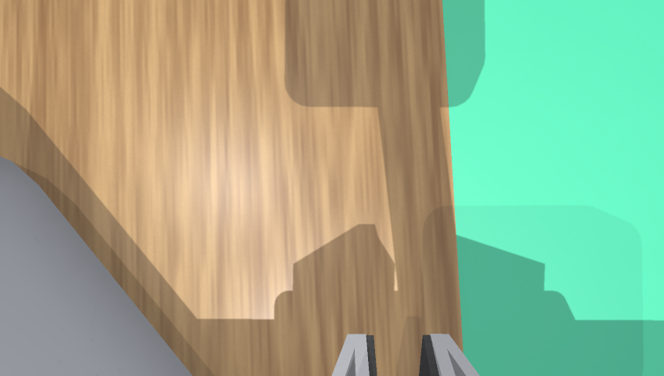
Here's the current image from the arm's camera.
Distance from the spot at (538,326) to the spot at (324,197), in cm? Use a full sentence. distance from the spot at (324,197) to the spot at (538,326) is roughly 7.3 centimetres
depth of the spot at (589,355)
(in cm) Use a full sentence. The camera sees the spot at (589,355) at a depth of 14.7 centimetres.
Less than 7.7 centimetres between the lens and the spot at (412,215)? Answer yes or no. No.
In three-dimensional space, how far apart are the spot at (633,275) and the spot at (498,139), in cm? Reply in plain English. Straight-line distance, the spot at (633,275) to the spot at (498,139): 5.5 centimetres.
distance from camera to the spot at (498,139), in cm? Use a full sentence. From the viewpoint of this photo, the spot at (498,139) is 15.2 centimetres away.
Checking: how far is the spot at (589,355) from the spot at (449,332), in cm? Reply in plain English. Straight-line distance, the spot at (589,355) to the spot at (449,332): 4.1 centimetres.
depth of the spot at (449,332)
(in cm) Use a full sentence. In camera coordinates, the spot at (449,332) has a depth of 14.8 centimetres.
